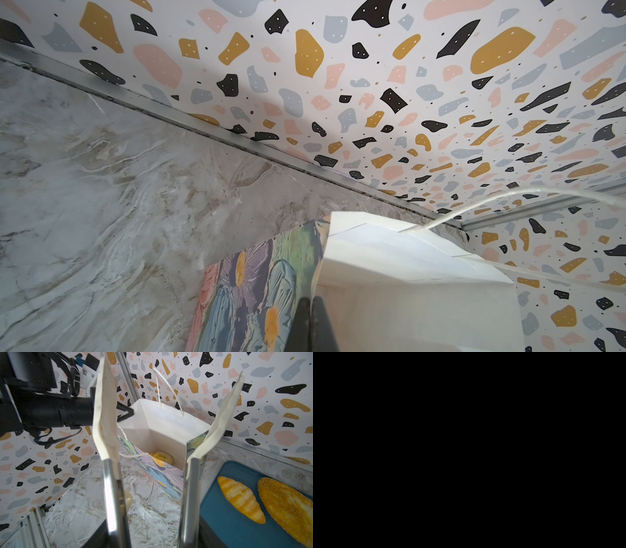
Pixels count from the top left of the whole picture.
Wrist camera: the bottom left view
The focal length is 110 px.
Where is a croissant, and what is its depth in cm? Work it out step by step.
Location: (240, 499)
Edges: (234, 507), (251, 490)
Apparent size = sqrt((251 - 234)**2 + (507 - 490)**2) = 24 px
Physical size ~ 6.5 cm
Depth = focal length * physical size / apparent size = 110 * 6.5 / 24 = 29.8 cm
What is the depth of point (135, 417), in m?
0.313
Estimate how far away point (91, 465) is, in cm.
59.1
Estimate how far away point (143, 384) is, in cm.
60.4
